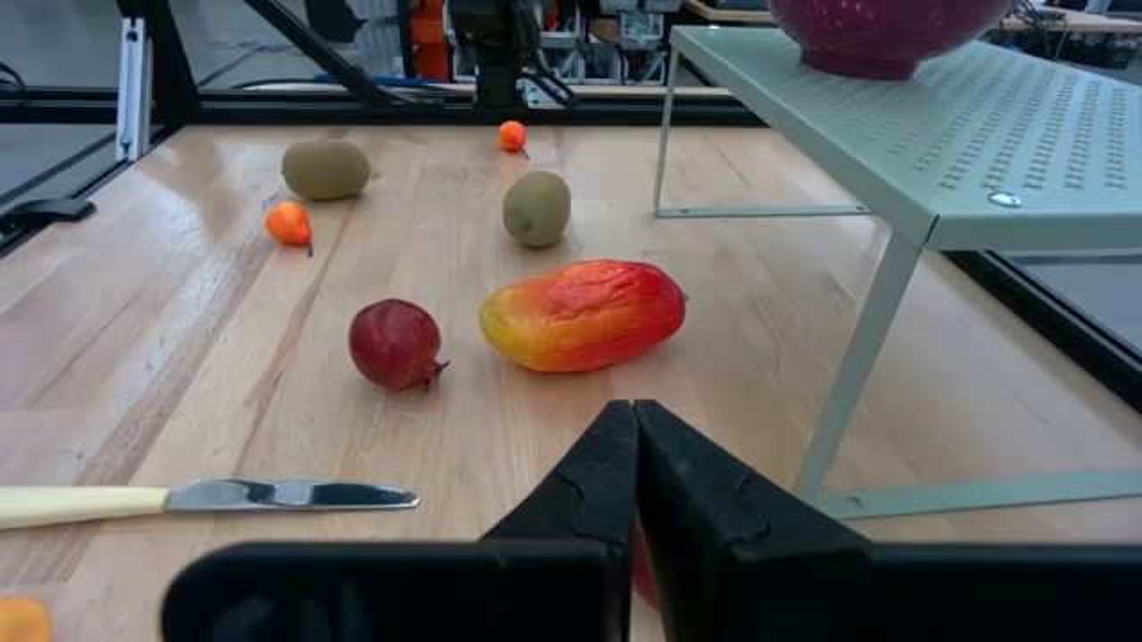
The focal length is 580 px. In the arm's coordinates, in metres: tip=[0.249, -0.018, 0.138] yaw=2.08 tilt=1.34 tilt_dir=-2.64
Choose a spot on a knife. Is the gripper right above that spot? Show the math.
Knife: pixel (197, 503)
Spot straight below the gripper: below the picture
Offset right in the picture ~ -0.176 m
Offset up in the picture ~ 0.086 m
Picture right, in the arm's axes = (cos(yaw), sin(yaw)) = (cos(2.08), sin(2.08)) = (-0.487, 0.873)
Picture up, in the arm's axes = (-sin(yaw), cos(yaw)) = (-0.873, -0.487)
Move = offset right * picture right + offset up * picture up = -0.176 * (-0.487, 0.873) + 0.086 * (-0.873, -0.487) = (0.011, -0.196) m
Goal = tip + move = (0.249, -0.018) + (0.011, -0.196) = (0.260, -0.214) m
Distance to move = sqrt(0.011**2 + (-0.196)**2) = 0.196 m
Lined up (within 0.02 m)? 0.196 >= 0.02, so no
